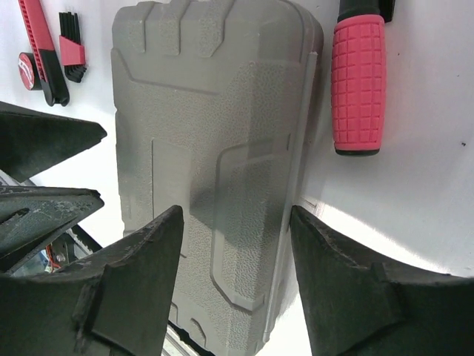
Starting at the gripper's fingertips, how far do you go along each camera axis (x right, y down, z forward) to get to the red handle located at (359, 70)? Answer in cm as x, y, z.
(5.0, -6.0, -3.4)
